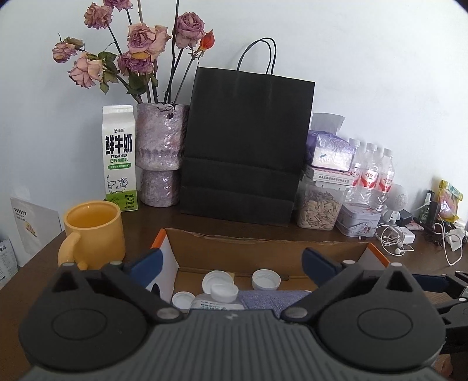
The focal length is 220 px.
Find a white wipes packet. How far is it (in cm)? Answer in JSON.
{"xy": [216, 303], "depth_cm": 20.1}
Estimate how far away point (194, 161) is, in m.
0.458
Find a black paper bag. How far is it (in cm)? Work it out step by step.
Pixel: (246, 146)
Edges: (188, 119), (306, 137)
Size in pixels = √((306 − 188)² + (137 − 119)²) = 119 px
Physical size ≈ 24.5 cm
Depth = focal length × physical size / size in pixels = 220 × 24.5 / 119 = 45.3 cm
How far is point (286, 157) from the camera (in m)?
0.438
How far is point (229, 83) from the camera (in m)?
0.408
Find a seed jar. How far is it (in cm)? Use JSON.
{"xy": [319, 208], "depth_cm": 46.5}
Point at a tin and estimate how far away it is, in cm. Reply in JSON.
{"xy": [358, 220], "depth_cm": 45.4}
